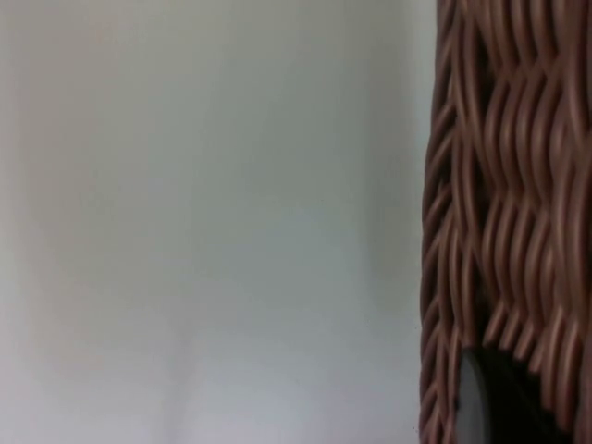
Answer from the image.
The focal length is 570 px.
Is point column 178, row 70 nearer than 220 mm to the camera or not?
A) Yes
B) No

B) No

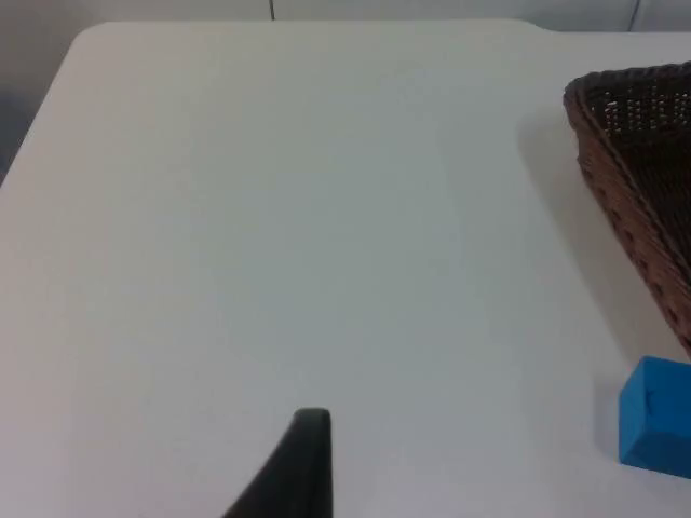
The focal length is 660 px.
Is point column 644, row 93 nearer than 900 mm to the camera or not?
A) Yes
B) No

A) Yes

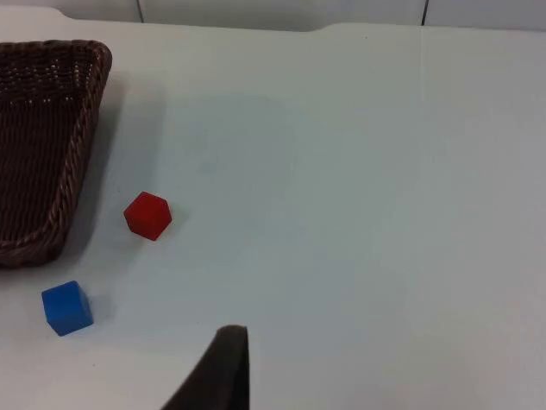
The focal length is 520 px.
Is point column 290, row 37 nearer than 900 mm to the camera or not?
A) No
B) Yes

B) Yes

